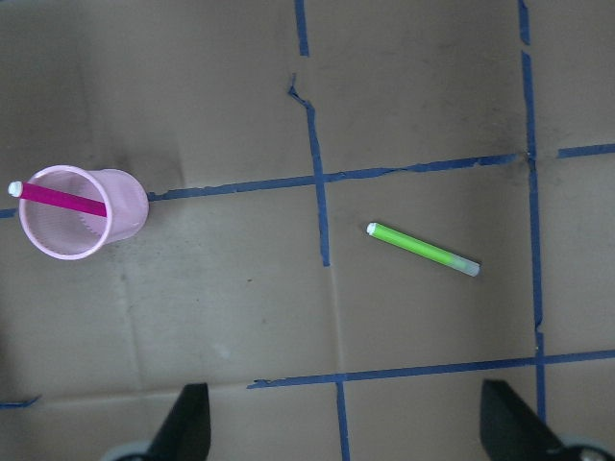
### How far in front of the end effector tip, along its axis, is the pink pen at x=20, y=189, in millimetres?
approximately 250 millimetres

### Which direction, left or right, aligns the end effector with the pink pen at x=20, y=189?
left

